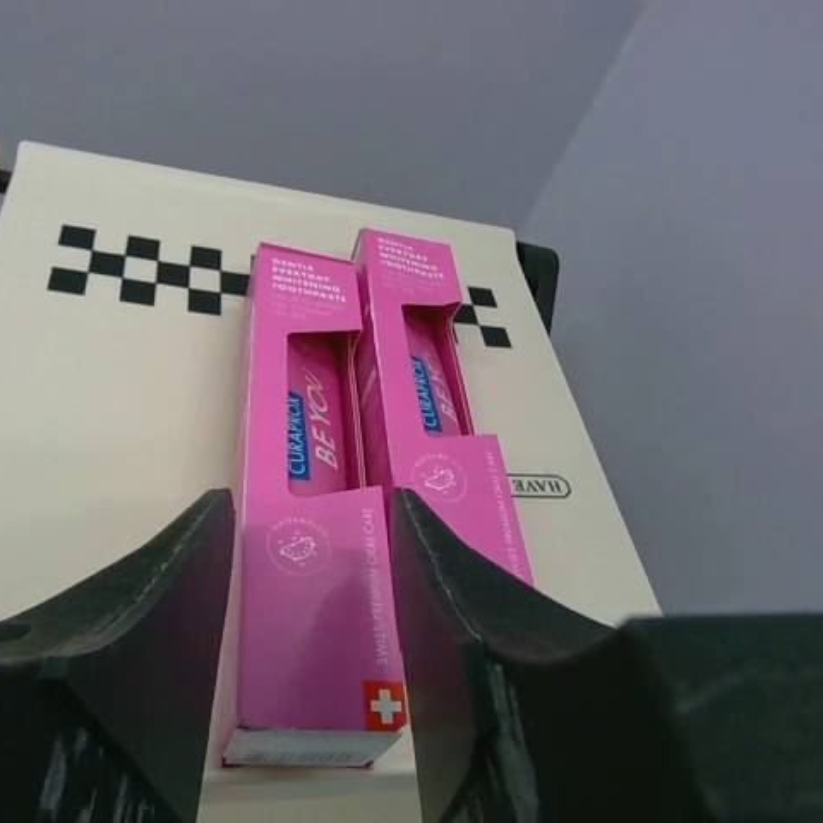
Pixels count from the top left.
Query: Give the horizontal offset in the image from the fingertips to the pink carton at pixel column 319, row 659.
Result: Right by 0.002 m
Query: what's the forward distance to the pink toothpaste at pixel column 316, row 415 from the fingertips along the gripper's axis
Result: 0.046 m
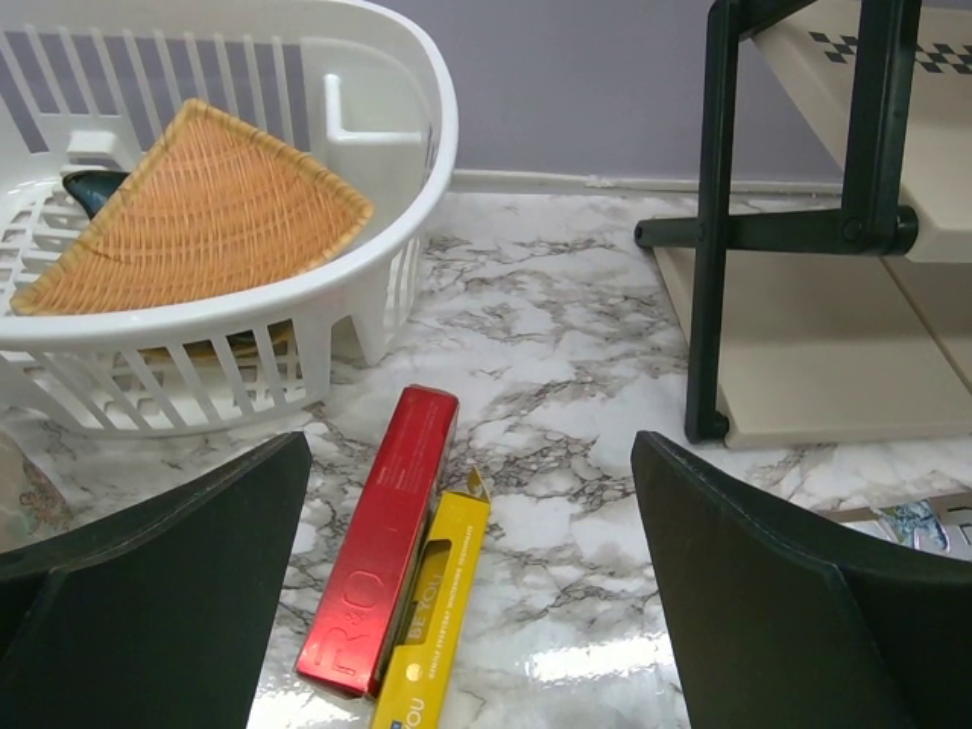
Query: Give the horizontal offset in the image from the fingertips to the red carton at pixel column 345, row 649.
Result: Left by 0.070 m
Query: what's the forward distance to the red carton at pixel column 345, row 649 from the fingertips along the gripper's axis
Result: 0.007 m
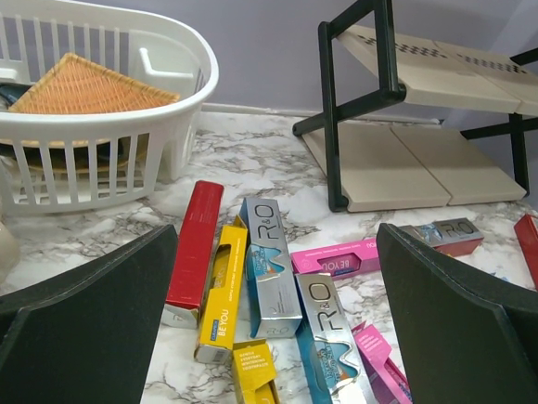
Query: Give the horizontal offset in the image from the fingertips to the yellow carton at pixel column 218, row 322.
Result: Left by 0.066 m
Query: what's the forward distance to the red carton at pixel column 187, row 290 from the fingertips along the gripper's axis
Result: 0.076 m
